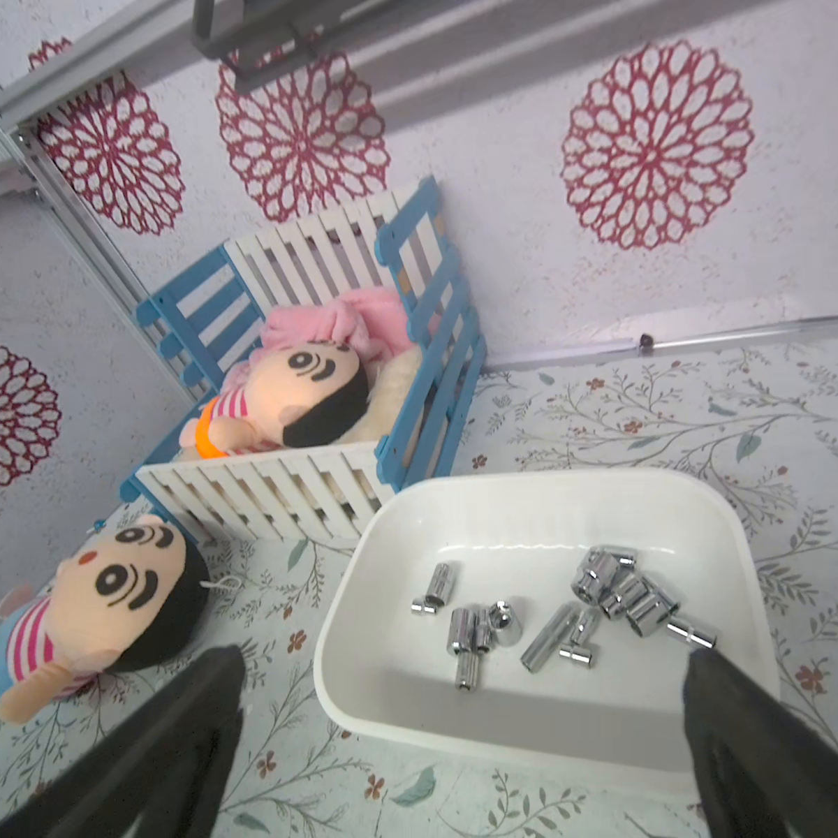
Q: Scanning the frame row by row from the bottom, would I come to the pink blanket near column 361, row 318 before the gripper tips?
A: No.
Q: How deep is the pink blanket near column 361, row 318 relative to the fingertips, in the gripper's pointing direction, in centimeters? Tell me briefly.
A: About 42.7 cm.
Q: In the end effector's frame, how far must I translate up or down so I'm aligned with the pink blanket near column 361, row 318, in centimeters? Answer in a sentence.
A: It's 5.4 cm down.
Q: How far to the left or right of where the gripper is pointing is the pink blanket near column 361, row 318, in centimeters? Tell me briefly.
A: Should be 10.9 cm left.
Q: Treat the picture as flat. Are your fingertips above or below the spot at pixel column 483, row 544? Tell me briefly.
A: In the picture, the fingertips are below the spot at pixel column 483, row 544.
